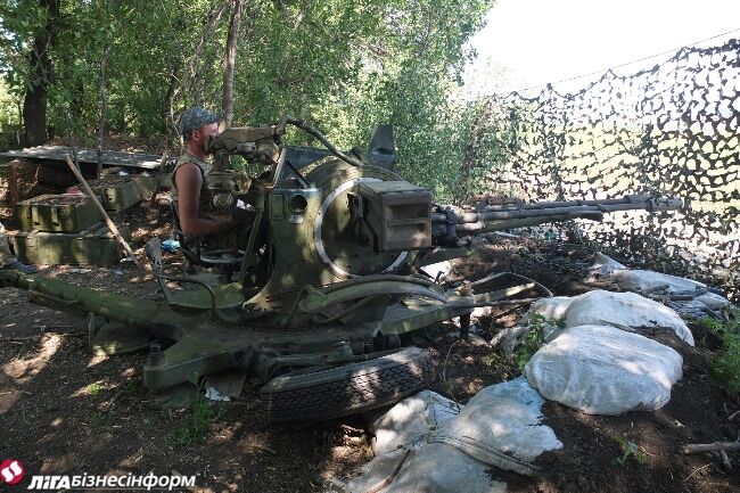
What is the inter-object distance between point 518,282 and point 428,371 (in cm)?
304

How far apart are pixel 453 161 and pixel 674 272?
14.4ft

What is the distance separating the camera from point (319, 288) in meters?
4.39

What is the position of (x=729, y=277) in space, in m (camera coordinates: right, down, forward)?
(3.58, 0.31, 5.94)

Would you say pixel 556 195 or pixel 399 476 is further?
pixel 556 195

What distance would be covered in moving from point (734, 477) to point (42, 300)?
185 inches

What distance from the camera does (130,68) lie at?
10727 mm

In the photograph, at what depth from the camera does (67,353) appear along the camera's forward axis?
5.21 m

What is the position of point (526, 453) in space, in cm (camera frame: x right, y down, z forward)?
(75, 99, 284)

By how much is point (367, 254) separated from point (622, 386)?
2.11 meters

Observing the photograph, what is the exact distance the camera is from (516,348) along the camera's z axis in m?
4.95

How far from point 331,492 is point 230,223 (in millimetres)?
2153

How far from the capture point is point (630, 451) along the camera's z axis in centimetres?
289

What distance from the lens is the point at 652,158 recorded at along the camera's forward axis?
6613 mm

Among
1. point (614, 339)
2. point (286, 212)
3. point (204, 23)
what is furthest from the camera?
point (204, 23)

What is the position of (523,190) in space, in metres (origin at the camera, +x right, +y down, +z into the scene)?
(2.20, -0.80, 8.58)

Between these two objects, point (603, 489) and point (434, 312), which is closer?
point (603, 489)

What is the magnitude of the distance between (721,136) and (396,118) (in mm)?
5492

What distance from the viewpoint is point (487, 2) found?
1817cm

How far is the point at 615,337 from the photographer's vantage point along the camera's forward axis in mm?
3691

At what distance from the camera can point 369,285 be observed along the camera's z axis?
13.6ft

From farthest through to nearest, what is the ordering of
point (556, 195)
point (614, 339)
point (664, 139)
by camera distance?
point (556, 195) → point (664, 139) → point (614, 339)

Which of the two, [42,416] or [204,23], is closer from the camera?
[42,416]
